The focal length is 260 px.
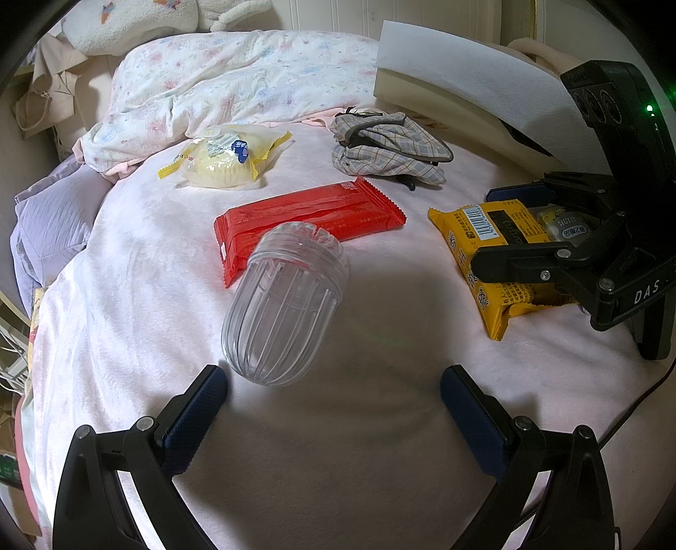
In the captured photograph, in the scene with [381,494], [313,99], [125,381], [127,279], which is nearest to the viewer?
[381,494]

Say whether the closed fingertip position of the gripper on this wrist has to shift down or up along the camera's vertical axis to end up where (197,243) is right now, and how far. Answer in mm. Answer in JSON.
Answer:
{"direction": "up", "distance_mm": 67}

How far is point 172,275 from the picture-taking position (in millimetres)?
145

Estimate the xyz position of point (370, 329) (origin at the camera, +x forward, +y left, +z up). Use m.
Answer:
(0.113, -0.016, -0.018)

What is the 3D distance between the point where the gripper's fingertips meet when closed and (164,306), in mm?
108

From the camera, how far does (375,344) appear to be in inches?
4.32

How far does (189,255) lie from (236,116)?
0.765 ft

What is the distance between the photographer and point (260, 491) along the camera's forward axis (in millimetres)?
79

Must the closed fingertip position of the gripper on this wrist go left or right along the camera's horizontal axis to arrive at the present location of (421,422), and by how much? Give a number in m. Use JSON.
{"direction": "right", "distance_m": 0.036}

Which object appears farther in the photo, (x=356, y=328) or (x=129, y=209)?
(x=129, y=209)

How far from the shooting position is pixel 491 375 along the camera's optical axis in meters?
0.10

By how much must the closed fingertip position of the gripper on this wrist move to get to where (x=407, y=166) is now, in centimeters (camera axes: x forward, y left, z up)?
(3.0, -5.0, 12.1)

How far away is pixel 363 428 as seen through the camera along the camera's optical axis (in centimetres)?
9.3

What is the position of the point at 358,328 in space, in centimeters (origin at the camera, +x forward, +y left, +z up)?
(11.4, -1.0, -1.7)

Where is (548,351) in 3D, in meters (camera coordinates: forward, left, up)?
(0.099, -0.112, -0.032)

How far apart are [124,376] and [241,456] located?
9.5 cm

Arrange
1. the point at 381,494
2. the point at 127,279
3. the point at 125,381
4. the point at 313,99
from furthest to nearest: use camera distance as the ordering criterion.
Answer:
the point at 313,99 → the point at 127,279 → the point at 125,381 → the point at 381,494

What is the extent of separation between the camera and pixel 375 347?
0.358ft

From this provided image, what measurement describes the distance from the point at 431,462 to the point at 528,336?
0.265 ft

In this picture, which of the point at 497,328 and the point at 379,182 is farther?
the point at 379,182

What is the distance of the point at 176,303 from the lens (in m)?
0.13

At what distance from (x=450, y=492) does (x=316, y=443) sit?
2.44 inches

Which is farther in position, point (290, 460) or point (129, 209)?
point (129, 209)

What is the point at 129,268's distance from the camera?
0.16m

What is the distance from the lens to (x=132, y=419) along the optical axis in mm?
98
